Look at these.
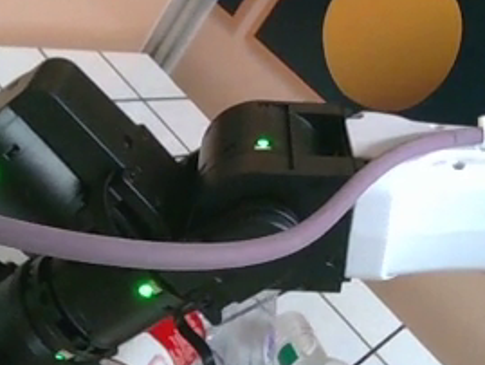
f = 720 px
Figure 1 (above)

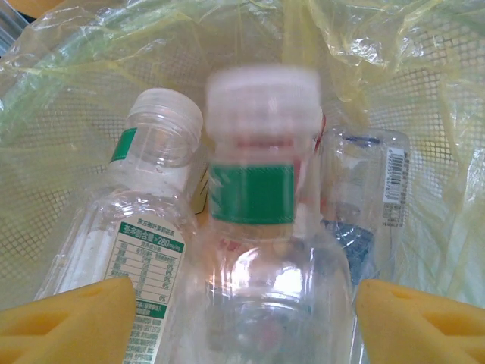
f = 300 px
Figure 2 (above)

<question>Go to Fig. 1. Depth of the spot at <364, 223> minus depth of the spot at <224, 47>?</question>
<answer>About -27.8 inches.</answer>
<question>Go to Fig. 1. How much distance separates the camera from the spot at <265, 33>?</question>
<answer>I'd say 37.5 inches.</answer>
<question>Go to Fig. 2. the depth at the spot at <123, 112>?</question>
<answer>7.3 inches from the camera.</answer>
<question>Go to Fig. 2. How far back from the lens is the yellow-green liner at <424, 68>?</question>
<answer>I'd estimate 4.9 inches.</answer>
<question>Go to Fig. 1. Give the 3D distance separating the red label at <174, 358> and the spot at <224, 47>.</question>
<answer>About 23.0 inches, straight-line.</answer>
